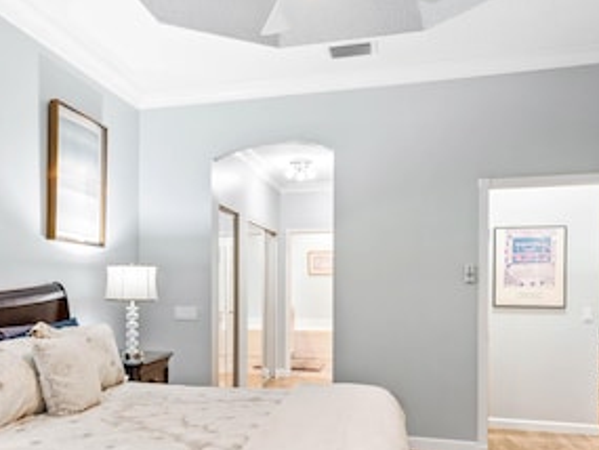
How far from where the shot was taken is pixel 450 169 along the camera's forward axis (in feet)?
16.2

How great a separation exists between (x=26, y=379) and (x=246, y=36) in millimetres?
2633

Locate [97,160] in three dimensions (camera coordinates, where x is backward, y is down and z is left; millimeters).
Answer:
(-4318, -468, 1482)

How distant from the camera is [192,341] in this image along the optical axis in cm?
508

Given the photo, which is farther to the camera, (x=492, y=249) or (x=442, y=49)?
(x=492, y=249)

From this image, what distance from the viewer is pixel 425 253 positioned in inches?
193

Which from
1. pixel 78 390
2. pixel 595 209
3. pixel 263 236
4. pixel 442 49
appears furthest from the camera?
pixel 263 236

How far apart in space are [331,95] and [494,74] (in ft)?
3.85

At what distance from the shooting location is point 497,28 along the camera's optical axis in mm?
4315

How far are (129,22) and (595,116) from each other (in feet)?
10.8

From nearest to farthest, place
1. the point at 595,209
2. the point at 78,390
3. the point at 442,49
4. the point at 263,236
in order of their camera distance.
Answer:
the point at 78,390 → the point at 442,49 → the point at 595,209 → the point at 263,236

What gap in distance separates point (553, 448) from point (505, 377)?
0.85 metres

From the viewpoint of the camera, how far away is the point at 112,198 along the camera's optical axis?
182 inches

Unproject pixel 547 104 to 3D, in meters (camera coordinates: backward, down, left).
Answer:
(-4.89, -0.84, -1.70)

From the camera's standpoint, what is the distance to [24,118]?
3.44 metres

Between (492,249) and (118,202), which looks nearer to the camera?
(118,202)

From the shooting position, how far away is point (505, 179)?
486cm

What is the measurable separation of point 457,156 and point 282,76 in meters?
1.45

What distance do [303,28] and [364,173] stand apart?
53.5 inches

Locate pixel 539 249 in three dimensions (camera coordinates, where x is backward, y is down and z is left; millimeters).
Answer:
(-5949, 242, -2052)

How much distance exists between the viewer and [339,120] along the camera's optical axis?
16.6 ft

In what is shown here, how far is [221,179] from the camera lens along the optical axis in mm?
5712
